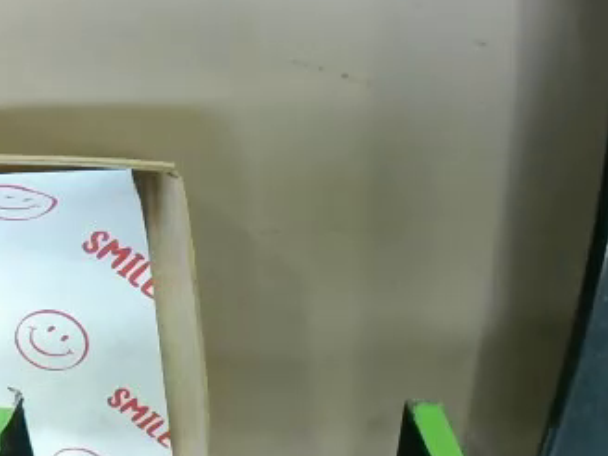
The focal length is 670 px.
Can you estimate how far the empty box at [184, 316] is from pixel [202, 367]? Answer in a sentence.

It's about 1.3 cm.

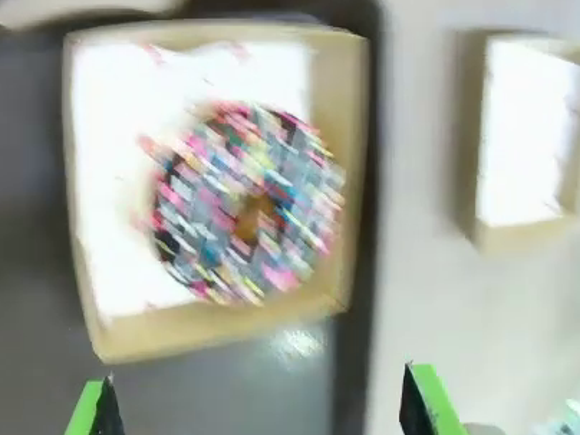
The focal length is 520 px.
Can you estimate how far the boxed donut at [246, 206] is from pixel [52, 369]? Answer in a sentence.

It's about 13.8 cm.

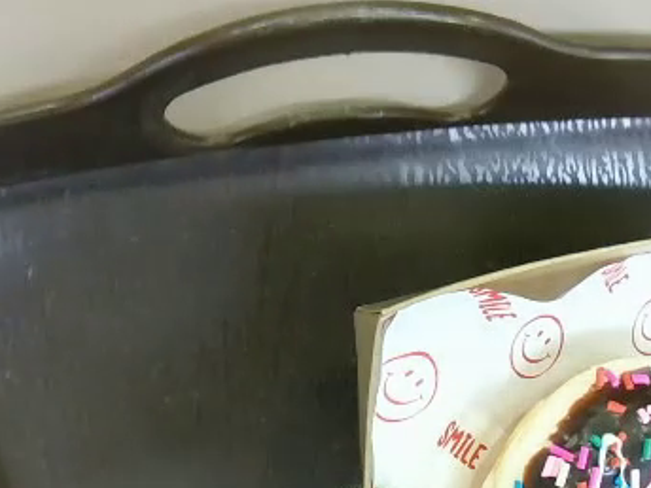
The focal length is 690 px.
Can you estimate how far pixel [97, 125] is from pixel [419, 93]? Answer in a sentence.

It's about 8.2 cm.

